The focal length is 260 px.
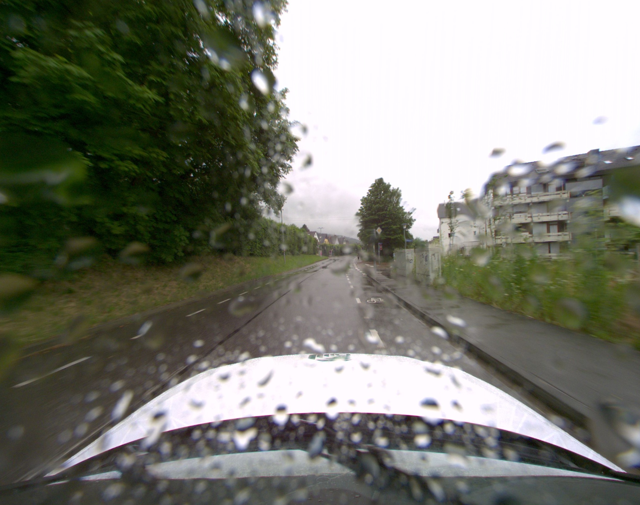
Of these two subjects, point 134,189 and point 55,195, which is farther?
point 134,189

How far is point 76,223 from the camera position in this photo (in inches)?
333

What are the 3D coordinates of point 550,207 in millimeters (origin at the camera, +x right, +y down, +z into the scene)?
(31292, -6068, 34321)

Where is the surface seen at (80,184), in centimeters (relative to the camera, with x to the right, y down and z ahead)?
(-638, -178, 707)

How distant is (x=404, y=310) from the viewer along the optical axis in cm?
697

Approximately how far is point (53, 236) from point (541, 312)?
40.1 ft

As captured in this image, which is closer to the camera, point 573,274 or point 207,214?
point 573,274

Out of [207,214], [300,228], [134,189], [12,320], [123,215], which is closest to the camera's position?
[12,320]

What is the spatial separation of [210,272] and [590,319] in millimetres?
15117

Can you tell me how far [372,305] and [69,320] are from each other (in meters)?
7.42

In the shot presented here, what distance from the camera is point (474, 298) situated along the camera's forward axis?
742cm

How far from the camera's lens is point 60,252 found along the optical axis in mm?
7592

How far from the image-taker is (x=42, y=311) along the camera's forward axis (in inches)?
241

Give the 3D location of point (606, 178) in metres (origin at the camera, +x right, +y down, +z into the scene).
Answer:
(36.30, -9.25, 31.96)

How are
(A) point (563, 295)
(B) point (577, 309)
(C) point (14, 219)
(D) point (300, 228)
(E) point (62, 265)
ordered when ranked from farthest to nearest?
(D) point (300, 228)
(E) point (62, 265)
(C) point (14, 219)
(A) point (563, 295)
(B) point (577, 309)

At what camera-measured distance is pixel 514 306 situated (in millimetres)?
5981

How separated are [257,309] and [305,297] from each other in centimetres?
220

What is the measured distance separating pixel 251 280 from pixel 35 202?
36.2 ft

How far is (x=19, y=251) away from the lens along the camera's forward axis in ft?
21.8

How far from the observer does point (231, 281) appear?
14355 mm

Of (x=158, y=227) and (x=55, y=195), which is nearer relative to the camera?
(x=55, y=195)

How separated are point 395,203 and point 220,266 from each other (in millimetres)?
34217

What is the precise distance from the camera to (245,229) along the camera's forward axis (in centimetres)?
2055
